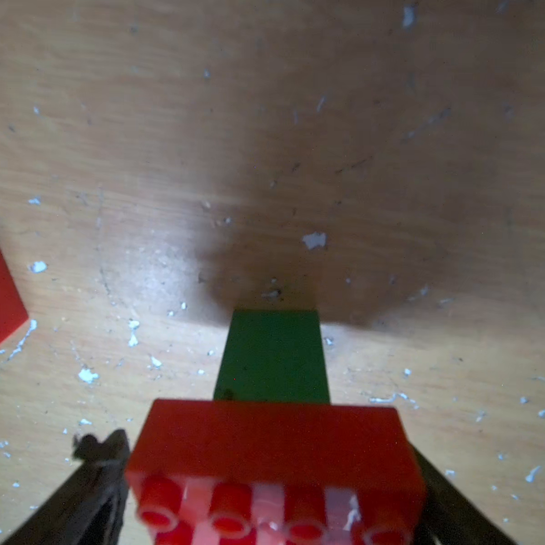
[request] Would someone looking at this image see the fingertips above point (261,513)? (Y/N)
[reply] Y
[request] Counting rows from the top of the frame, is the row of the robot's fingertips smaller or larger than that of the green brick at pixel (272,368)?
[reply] larger
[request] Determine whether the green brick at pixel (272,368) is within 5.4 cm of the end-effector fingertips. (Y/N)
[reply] Y
